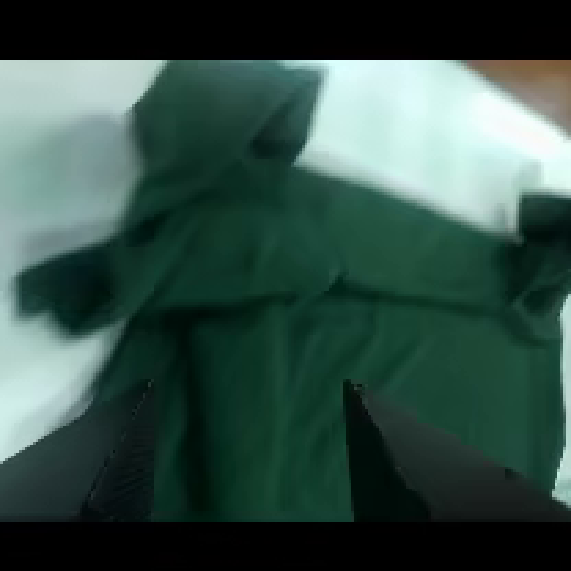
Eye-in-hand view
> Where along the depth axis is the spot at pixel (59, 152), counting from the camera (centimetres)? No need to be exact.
28 cm
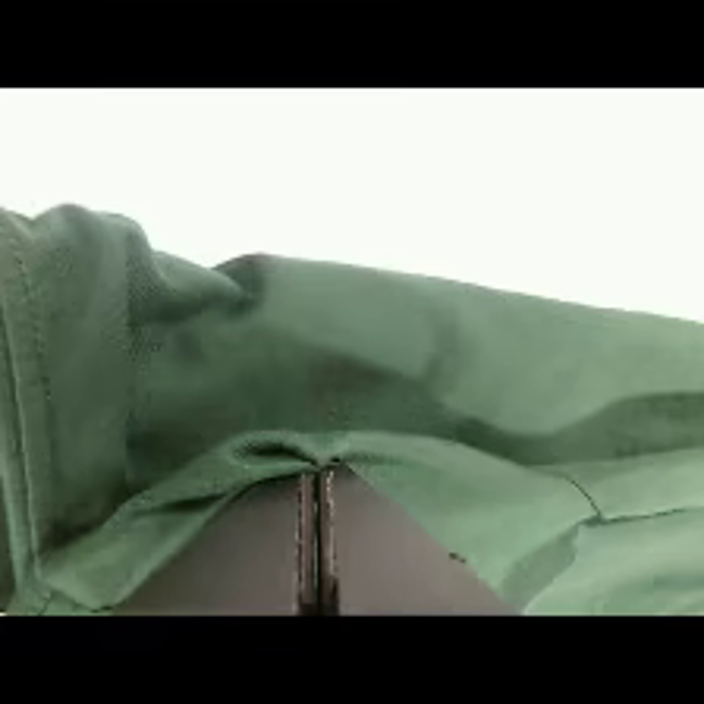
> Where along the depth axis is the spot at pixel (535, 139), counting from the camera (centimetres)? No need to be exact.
27 cm
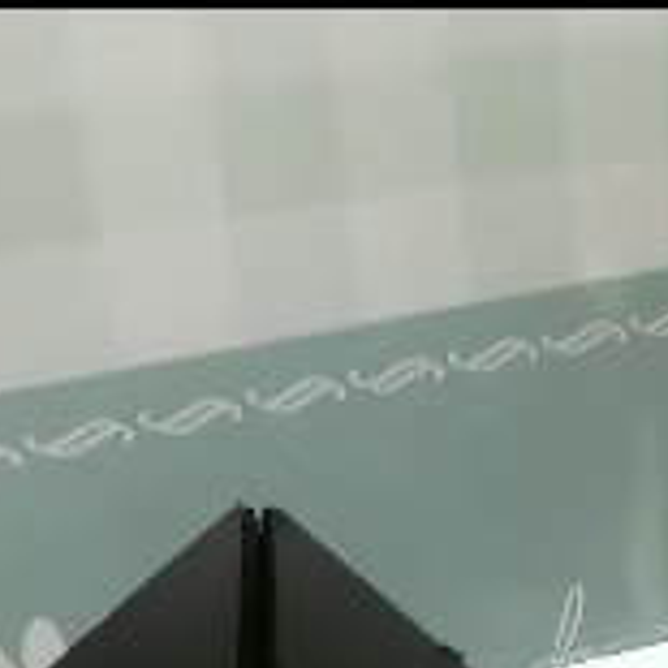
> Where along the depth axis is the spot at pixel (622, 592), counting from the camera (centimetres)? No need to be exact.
38 cm
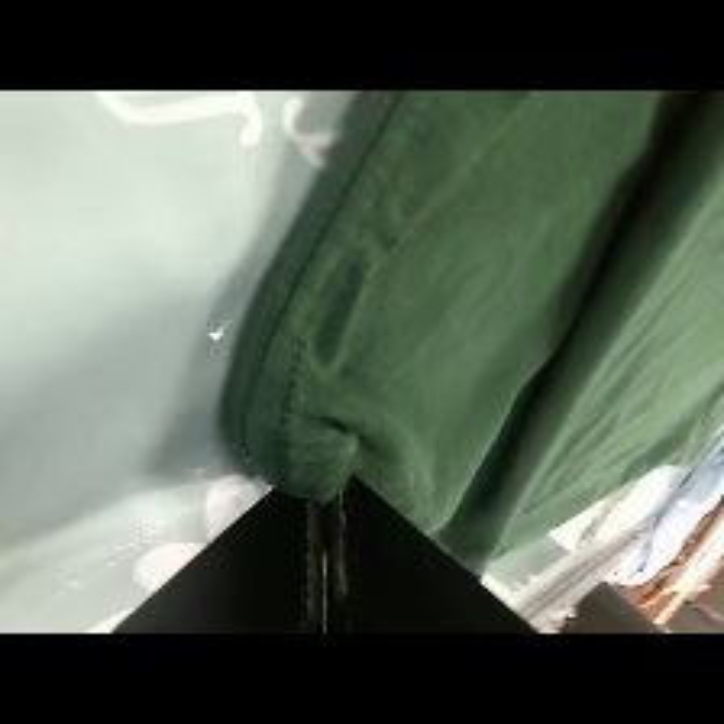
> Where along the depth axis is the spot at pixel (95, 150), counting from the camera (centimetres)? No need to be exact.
10 cm
